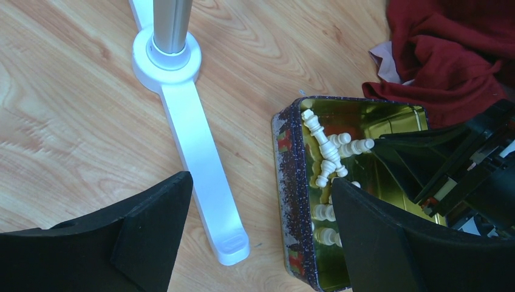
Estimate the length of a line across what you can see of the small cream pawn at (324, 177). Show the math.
Real span ≈ 2.9 cm
Opposite edges: (321, 187), (330, 161)
Span in the image = √((330 - 321)² + (187 - 161)²) = 28 px
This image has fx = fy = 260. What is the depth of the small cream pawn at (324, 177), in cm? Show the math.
Distance from the camera = focal length · real span / span in the image = 260 · 2.9 / 28 = 26.9 cm
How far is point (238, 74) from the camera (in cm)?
27.6
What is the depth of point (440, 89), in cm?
31.2
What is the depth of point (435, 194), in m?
0.23
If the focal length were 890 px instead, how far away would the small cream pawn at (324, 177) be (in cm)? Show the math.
Distance from the camera = focal length · real span / span in the image = 890 · 2.9 / 28 = 92.2 cm
